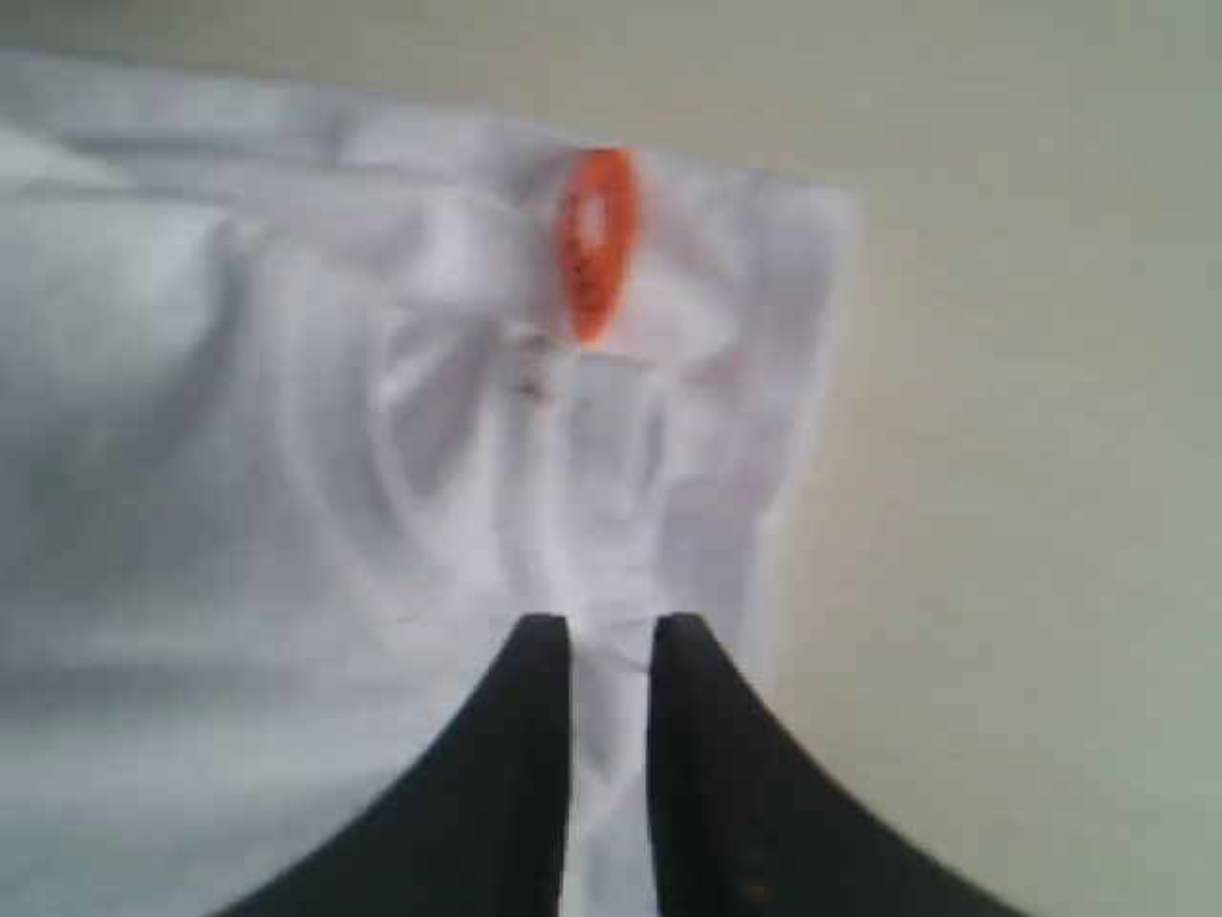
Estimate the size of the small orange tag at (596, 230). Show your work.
Real size ≈ 4.5 cm
Opposite edges: (581, 340), (608, 149)
Size in the image = √((608 - 581)² + (340 - 149)²) = 193 px
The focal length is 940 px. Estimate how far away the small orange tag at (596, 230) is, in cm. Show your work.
Depth = focal length × real size / size in the image = 940 × 4.5 / 193 = 21.9 cm
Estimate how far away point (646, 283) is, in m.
0.216
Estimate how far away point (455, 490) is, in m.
0.201
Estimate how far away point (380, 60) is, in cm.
23.0
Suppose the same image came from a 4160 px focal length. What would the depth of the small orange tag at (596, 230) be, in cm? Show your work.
Depth = focal length × real size / size in the image = 4160 × 4.5 / 193 = 97.0 cm
